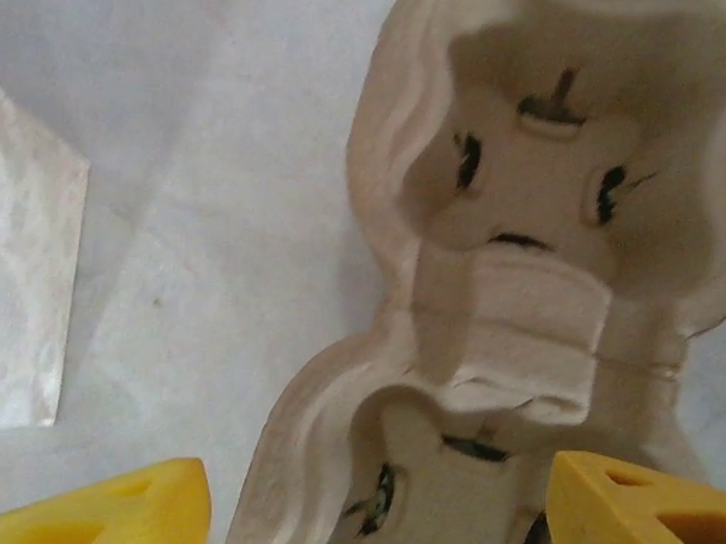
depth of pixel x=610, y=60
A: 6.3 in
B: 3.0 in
A
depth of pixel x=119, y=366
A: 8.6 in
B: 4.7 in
A
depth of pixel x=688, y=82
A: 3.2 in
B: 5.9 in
B
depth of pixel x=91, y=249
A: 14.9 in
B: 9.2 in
B
